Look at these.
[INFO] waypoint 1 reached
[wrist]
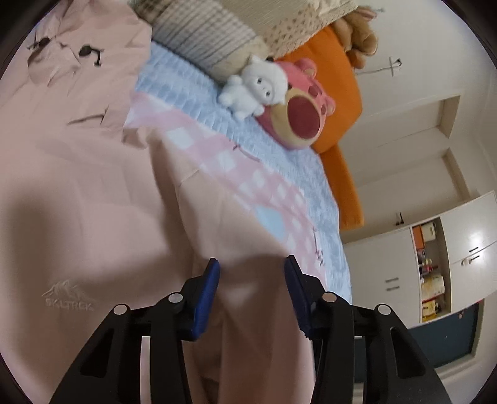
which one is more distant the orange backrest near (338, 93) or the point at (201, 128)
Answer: the orange backrest near (338, 93)
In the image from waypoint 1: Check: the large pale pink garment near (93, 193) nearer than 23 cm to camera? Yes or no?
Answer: yes
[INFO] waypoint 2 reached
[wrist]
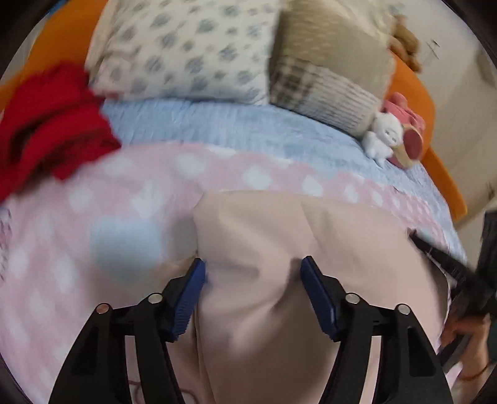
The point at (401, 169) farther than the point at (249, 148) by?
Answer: 27.1 cm
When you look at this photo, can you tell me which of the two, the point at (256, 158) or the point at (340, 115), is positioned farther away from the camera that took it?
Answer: the point at (340, 115)
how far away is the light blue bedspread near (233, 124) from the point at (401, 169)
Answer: 67.3 cm
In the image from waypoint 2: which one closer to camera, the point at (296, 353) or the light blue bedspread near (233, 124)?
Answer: the point at (296, 353)
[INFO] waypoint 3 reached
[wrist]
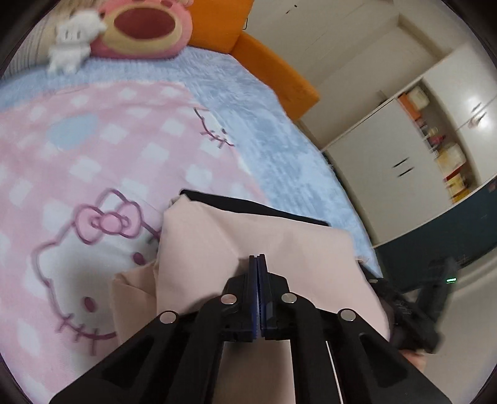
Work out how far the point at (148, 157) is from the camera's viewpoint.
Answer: 21.5 cm
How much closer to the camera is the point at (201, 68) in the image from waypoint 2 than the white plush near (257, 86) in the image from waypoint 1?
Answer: 10.2 cm
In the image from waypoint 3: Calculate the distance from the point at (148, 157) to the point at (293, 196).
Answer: 25.3 cm
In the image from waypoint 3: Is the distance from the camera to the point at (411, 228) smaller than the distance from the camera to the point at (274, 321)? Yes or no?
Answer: no
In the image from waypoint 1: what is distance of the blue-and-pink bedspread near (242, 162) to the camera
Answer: 37.0 cm
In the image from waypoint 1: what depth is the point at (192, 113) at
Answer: 28.7 cm
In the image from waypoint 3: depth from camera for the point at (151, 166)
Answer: 21.3 cm
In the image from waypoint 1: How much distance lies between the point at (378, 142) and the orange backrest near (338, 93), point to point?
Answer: 125.7 cm
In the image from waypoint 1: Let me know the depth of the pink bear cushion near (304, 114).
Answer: 50.0 cm
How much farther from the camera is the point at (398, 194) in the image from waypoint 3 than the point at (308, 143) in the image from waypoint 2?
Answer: 80.0 cm
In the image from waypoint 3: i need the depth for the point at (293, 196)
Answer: 34.9 cm
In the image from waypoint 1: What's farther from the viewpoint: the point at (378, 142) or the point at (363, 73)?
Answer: the point at (378, 142)
